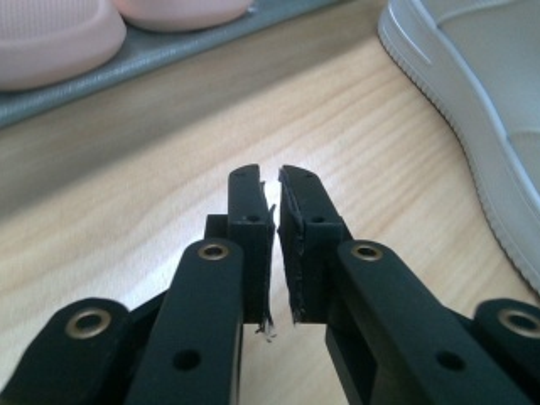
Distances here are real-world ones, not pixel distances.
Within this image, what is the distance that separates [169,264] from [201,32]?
5.68 inches

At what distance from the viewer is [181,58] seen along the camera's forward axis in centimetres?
20.7

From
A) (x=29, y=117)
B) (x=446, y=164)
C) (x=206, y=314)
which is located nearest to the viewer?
(x=206, y=314)

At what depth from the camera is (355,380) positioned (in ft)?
0.228

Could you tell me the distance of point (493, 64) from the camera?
0.194 m

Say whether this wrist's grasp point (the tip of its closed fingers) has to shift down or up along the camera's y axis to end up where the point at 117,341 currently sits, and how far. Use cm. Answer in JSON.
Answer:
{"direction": "down", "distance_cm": 1.9}

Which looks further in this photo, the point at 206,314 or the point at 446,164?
the point at 446,164

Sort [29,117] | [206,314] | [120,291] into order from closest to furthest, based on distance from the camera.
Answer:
1. [206,314]
2. [120,291]
3. [29,117]

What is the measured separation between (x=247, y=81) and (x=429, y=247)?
0.132m

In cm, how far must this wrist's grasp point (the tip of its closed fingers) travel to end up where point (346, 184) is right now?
8.6

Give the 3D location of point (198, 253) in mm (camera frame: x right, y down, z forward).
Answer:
(-14, 10, 71)

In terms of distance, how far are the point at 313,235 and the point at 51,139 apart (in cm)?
13.9

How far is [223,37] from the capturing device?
0.731ft

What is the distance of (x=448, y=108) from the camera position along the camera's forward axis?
22.9 cm

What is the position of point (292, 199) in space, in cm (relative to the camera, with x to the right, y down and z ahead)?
(0.5, -0.1, 9.2)

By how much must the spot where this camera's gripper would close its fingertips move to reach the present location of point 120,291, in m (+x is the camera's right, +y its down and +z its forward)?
(-0.059, 0.031, 0.022)

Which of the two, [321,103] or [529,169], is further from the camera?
[321,103]

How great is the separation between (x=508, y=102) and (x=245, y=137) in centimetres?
13.2

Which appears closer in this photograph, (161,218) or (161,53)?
(161,218)

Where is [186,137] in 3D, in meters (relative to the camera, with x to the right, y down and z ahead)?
(-0.042, -0.032, 0.179)

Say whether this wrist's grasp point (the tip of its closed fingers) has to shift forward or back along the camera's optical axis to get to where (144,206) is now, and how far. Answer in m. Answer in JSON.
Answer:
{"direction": "forward", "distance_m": 0.042}

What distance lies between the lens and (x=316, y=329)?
144mm

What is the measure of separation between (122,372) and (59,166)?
0.128 m

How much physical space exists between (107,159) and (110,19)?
7.1cm

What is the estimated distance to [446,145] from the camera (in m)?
0.224

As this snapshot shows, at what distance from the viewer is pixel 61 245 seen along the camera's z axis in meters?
0.137

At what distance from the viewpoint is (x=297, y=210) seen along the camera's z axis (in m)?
0.088
